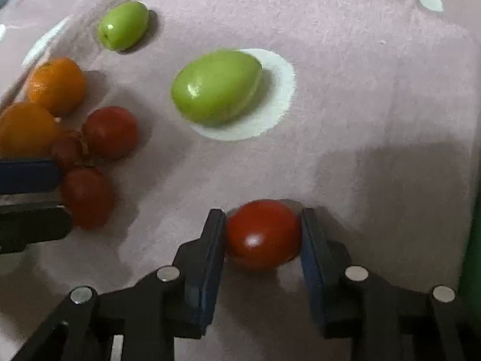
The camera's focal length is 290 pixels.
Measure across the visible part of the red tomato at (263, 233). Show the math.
Physical size ≈ 2.8 cm
Opposite edges: (263, 199), (263, 271)
Apparent size = 271 - 199 = 72 px
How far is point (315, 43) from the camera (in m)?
0.179
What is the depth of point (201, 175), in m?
0.141
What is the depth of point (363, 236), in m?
0.107
